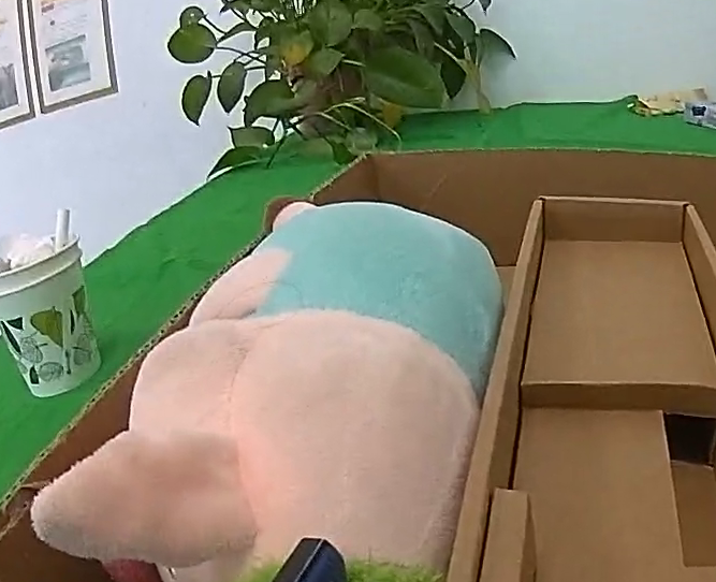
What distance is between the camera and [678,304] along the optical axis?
0.806ft

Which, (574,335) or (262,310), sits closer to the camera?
(262,310)

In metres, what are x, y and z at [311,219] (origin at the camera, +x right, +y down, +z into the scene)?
(-0.017, -0.025, 0.231)

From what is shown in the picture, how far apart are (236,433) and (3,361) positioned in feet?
1.283

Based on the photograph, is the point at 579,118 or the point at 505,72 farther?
the point at 505,72

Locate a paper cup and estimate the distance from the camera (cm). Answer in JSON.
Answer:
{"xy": [43, 315], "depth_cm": 36.4}

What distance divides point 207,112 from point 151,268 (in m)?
0.829

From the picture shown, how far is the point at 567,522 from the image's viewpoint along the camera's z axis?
0.547 feet

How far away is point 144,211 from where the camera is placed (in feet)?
4.694

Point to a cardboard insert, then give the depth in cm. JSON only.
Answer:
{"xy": [618, 484], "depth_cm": 17.6}

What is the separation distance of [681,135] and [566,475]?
0.754 meters

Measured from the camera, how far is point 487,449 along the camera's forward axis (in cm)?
15.7

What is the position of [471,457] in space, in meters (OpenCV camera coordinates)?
(0.028, 0.042, 0.160)

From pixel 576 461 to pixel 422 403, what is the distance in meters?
0.063

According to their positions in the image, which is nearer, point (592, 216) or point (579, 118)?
point (592, 216)

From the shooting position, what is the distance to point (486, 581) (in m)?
0.121

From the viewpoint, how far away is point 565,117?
94.8 cm

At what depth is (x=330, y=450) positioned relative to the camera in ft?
0.463

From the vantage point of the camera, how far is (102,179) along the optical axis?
143.5cm
